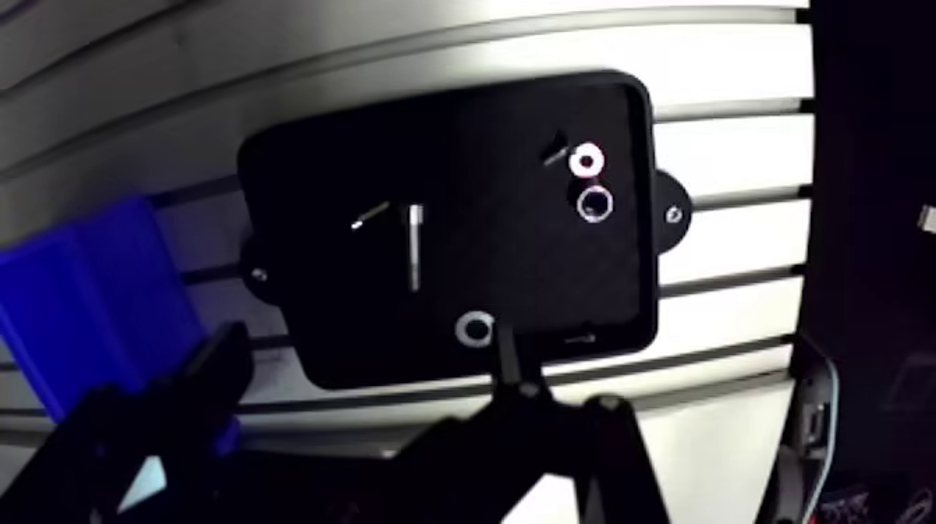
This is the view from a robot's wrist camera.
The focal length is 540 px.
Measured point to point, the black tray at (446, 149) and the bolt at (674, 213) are 12.0cm apart.
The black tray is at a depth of 25.3cm.
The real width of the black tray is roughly 20.0cm.
